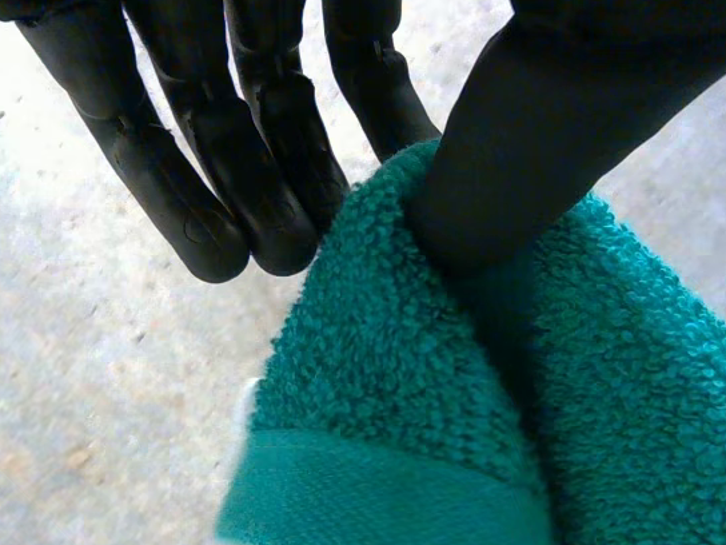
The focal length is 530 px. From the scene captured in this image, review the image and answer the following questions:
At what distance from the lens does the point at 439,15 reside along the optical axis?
2.476 feet

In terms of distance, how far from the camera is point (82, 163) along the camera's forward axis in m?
0.587

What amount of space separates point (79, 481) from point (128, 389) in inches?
4.13

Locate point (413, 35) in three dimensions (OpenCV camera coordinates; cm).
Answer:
(6.9, -33.0, 73.6)

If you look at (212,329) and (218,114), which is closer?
(218,114)

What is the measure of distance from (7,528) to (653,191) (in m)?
0.892

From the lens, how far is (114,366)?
56.5 centimetres

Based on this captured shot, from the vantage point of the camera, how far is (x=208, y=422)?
1.929 feet

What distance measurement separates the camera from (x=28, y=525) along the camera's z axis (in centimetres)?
51.2

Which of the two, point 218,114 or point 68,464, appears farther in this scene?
point 68,464

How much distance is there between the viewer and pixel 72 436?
540 mm

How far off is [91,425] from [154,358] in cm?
9.4

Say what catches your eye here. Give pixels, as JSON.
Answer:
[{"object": "towel", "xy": [447, 412]}]

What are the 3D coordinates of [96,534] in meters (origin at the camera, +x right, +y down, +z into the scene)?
(-0.280, 0.276, 0.531)

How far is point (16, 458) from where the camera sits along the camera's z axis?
0.519m

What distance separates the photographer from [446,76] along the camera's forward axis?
2.437 ft

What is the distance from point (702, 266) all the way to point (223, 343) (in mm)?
683
